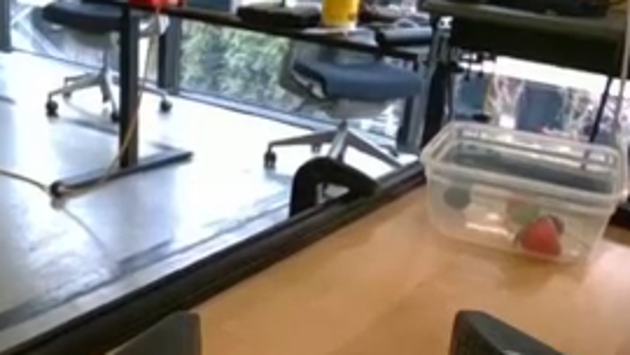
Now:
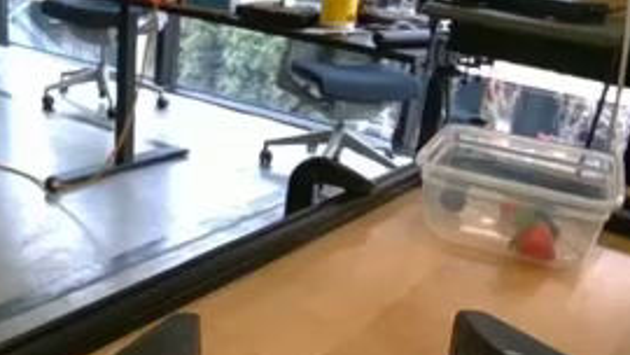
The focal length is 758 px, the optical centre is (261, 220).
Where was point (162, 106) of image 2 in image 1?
[165, 109]
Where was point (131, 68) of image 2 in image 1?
[134, 72]
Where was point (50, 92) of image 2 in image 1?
[53, 97]
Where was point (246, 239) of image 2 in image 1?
[252, 240]
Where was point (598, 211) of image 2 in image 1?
[603, 205]
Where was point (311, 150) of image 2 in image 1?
[315, 150]
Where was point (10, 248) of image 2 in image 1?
[17, 254]
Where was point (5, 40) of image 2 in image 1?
[8, 47]
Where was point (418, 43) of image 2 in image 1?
[420, 40]
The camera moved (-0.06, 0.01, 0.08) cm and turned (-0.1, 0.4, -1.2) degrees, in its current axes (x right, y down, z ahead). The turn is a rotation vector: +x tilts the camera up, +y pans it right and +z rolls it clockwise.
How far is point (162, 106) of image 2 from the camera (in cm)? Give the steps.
In image 1: (165, 109)
Lens distortion: small
Corrected for the turn = (165, 109) rotated by (0.1, -0.4, 1.2) degrees = (162, 106)
Disparity in x = 162 - 162 = 0 px, too small to triangulate
Depth by eye ≈ 419.8 cm
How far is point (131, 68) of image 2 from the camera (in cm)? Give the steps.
In image 1: (134, 72)
Lens distortion: small
Corrected for the turn = (134, 72) rotated by (0.1, -0.4, 1.2) degrees = (132, 68)
Disparity in x = 132 - 131 = 1 px, too small to triangulate
Depth by eye ≈ 308.2 cm
